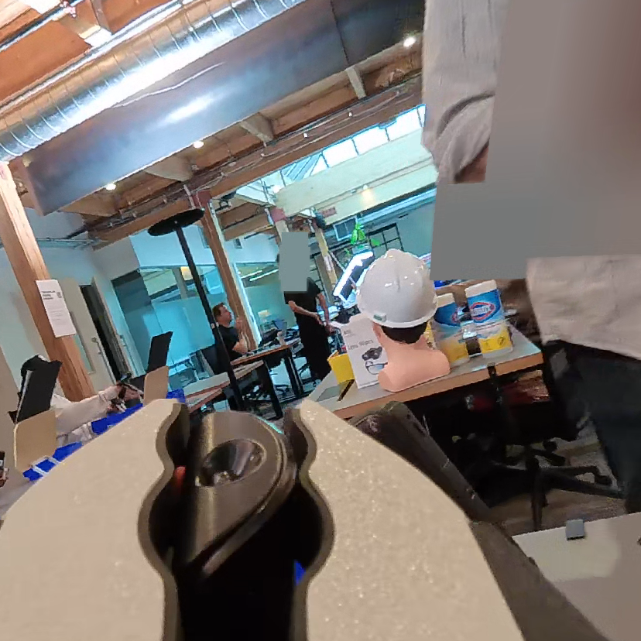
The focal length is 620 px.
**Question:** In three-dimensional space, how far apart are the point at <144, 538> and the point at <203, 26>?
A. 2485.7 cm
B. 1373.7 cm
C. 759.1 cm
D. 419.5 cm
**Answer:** D. 419.5 cm

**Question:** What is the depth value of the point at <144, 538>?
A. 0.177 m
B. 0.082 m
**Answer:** B. 0.082 m

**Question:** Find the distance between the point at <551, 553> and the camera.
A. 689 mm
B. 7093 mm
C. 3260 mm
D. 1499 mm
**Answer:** A. 689 mm

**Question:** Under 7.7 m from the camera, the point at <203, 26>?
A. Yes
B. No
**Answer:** A. Yes

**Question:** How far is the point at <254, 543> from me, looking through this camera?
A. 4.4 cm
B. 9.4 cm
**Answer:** B. 9.4 cm

